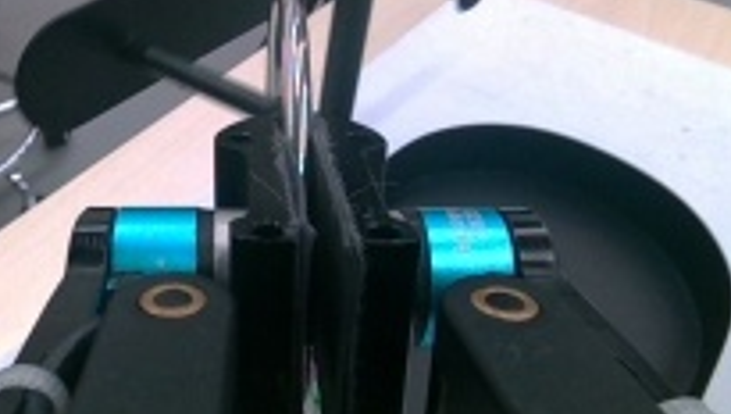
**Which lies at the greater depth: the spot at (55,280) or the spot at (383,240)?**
The spot at (55,280) is the more distant one.

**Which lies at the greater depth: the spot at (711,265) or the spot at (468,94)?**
The spot at (468,94) is the more distant one.

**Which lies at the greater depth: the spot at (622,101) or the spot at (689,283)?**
The spot at (622,101) is the more distant one.

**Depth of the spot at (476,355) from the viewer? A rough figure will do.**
The spot at (476,355) sits about 3 inches away.

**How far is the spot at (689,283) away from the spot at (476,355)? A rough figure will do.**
Around 13 inches, point to point.

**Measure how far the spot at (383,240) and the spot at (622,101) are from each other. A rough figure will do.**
It's about 17 inches.

